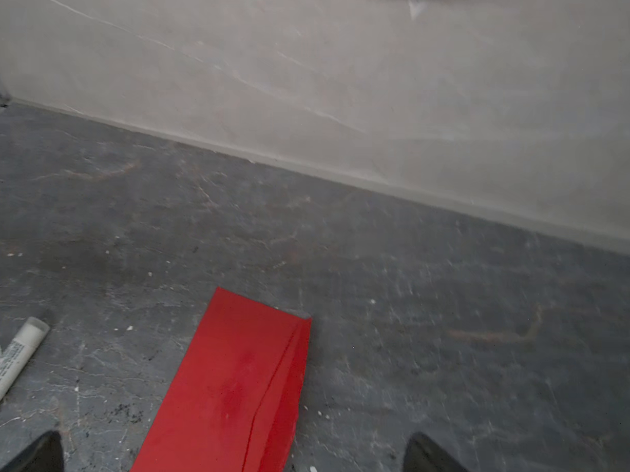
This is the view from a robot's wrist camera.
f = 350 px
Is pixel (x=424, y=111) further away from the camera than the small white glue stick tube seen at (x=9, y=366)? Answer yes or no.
Yes.
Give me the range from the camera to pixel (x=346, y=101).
47 centimetres.
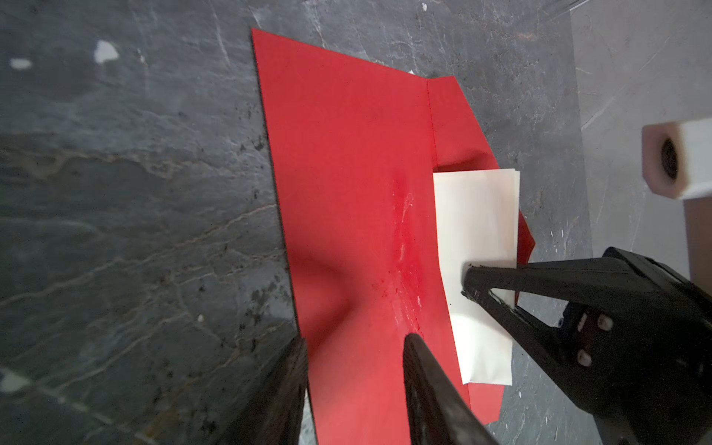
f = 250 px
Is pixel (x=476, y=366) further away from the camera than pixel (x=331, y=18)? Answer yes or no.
Yes.
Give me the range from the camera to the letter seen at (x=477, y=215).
15 centimetres.
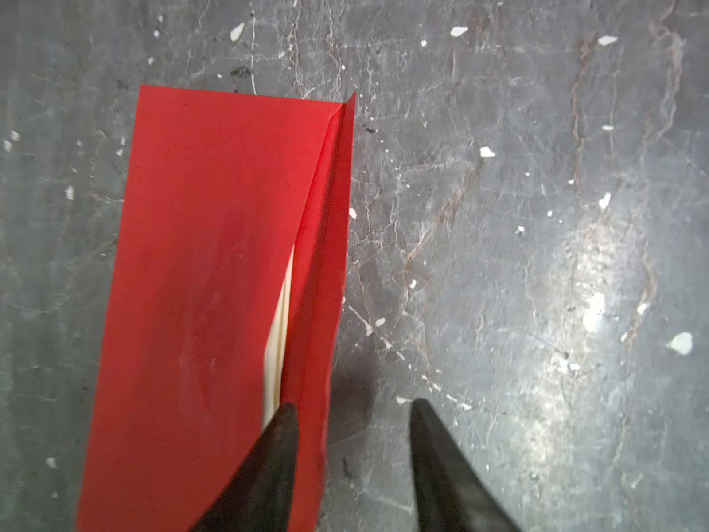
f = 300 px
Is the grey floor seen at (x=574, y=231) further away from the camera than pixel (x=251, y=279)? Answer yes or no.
No.
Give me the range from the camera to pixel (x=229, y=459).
15 centimetres.
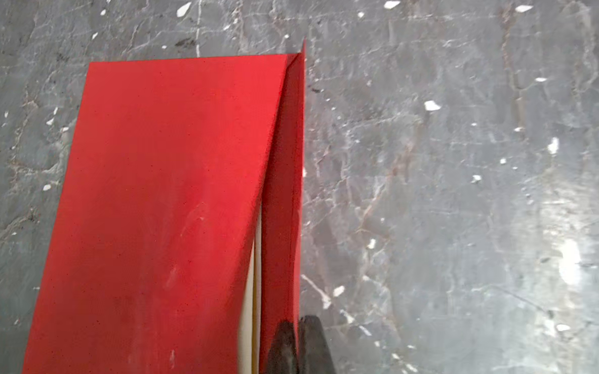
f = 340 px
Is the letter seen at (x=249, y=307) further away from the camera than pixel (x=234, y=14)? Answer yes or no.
No.
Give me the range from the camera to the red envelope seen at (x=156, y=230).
15 centimetres.
